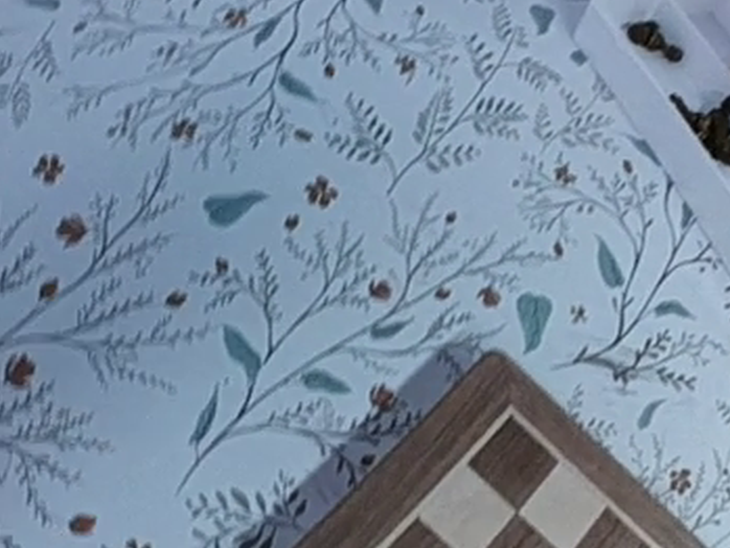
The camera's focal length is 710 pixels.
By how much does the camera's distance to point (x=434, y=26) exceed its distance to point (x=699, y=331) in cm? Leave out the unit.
6.3
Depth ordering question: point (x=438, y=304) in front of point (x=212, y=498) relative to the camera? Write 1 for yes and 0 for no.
0
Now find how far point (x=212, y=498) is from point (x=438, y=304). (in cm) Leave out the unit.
14.1
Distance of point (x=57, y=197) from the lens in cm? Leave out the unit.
33.3
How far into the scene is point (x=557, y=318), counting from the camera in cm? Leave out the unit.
35.4
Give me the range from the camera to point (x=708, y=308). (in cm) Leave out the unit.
37.6
